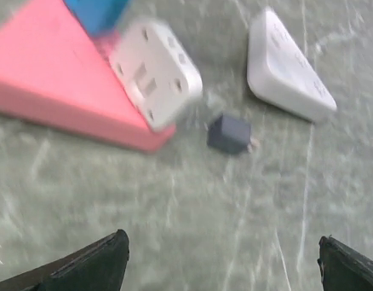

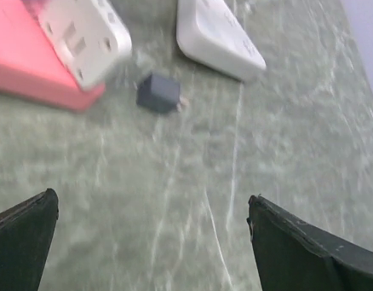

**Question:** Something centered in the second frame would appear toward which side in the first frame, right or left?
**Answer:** right

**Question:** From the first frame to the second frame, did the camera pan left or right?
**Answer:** right

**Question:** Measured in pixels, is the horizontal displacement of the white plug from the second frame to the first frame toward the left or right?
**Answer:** right

